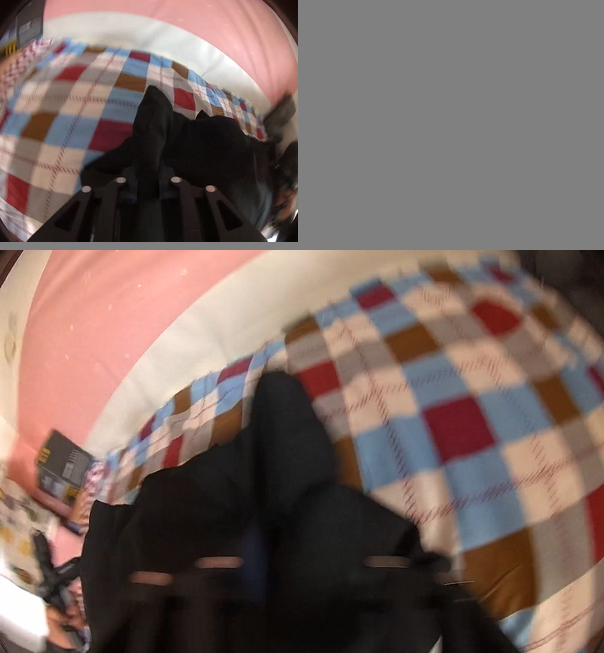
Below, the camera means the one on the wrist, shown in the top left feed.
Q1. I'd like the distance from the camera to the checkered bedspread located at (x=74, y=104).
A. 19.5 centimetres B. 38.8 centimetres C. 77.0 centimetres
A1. A. 19.5 centimetres

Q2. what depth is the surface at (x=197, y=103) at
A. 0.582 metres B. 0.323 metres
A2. B. 0.323 metres

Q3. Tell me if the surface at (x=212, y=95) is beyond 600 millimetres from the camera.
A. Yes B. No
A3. B. No

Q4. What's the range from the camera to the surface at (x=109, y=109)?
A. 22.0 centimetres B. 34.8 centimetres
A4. A. 22.0 centimetres

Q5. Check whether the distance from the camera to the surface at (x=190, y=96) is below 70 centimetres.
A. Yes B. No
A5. A. Yes

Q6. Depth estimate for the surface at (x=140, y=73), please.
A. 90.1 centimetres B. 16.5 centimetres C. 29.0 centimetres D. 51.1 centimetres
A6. C. 29.0 centimetres

